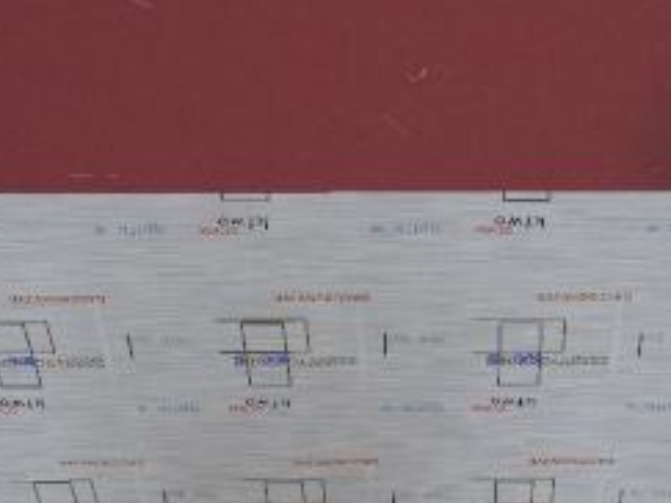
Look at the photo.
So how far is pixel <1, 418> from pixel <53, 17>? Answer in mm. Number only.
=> 1291
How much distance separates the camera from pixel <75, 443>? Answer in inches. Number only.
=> 64.8
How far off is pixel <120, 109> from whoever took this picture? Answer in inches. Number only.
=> 15.7
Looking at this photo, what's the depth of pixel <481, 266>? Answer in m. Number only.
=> 1.436
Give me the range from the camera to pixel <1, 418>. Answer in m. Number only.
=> 1.622
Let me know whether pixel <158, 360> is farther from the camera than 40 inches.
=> yes
